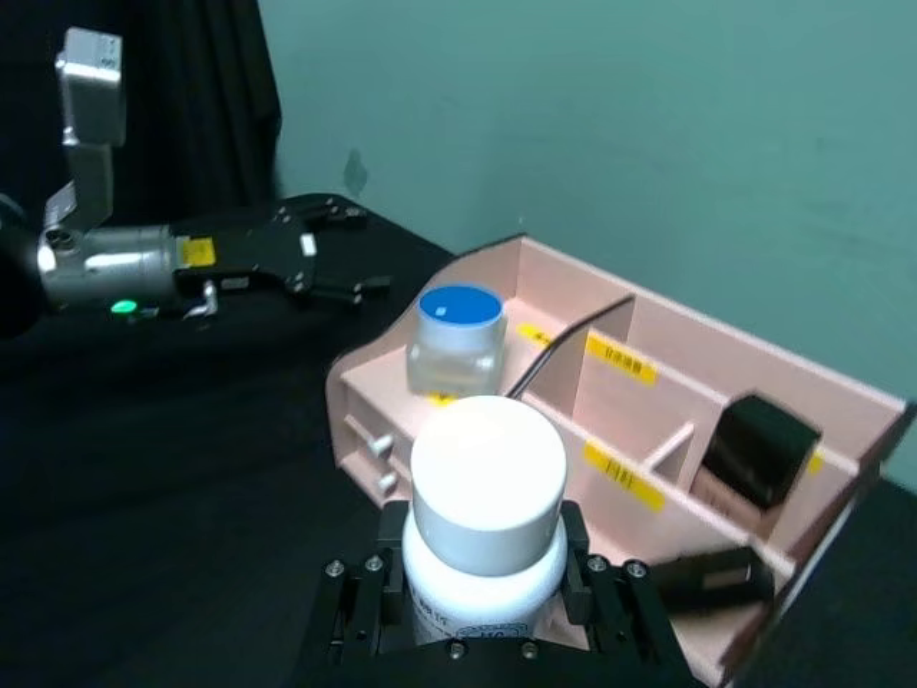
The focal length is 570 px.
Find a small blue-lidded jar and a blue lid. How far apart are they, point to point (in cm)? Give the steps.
Small blue-lidded jar: at (456, 347), depth ~ 33.8 cm
Blue lid: at (453, 304), depth ~ 35.1 cm
Offset across the image ~ 2.7 cm
Depth offset = 35.1 - 33.8 = 1.3 cm
Distance = sqrt(offset across the image**2 + depth offset**2) = sqrt(2.7**2 + 1.3**2) = 3.0 cm
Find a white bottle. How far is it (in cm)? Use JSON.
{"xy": [485, 536], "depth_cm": 11.6}
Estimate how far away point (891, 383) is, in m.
0.415
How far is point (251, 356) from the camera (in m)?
0.534
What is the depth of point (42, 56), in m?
0.743
